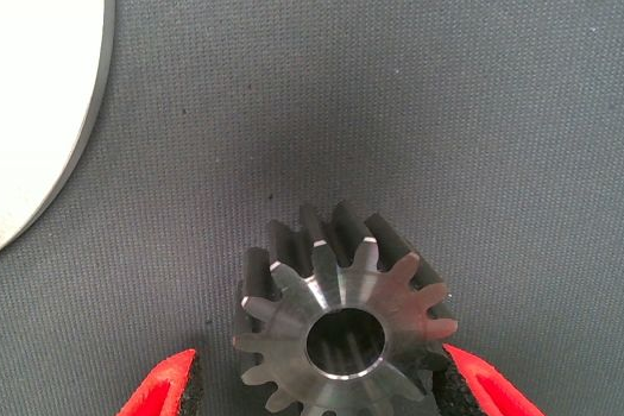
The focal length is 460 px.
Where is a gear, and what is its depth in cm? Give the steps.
Position in the image: (312, 338)
Edges: (260, 249), (410, 398)
Apparent size = sqrt((410 - 260)^2 + (398 - 249)^2) = 211 px
True size ≈ 4.4 cm
Distance from the camera = focal length * true size / apparent size = 460 * 4.4 / 211 = 9.6 cm
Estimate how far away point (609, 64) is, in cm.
9.7
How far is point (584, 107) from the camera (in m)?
0.099
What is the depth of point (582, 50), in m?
0.095
